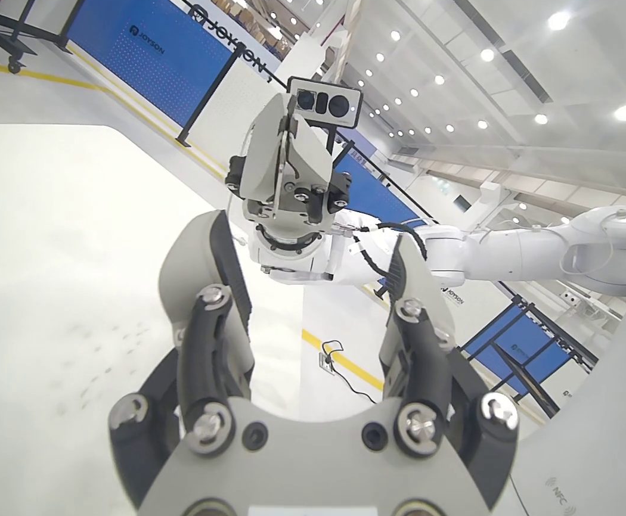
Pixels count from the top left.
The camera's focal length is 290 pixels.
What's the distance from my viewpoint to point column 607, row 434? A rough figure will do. 1 foot
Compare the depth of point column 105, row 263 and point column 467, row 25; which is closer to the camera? point column 105, row 263
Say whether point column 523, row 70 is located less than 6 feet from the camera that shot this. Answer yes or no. no
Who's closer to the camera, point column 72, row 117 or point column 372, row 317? point column 72, row 117
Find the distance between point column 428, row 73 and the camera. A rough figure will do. 16 feet
